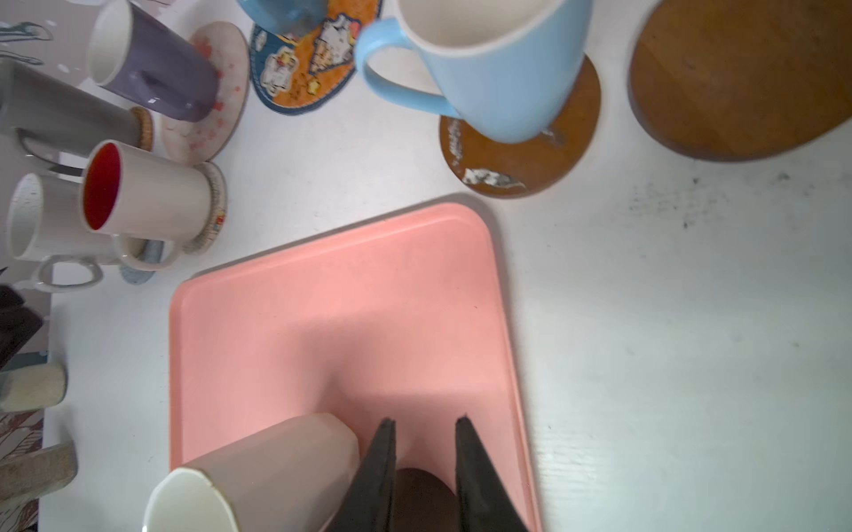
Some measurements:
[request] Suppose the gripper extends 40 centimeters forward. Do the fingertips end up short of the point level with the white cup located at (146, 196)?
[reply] no
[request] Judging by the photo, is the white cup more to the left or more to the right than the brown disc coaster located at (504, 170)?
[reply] left
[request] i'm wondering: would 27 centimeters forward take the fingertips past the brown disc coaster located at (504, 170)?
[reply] yes
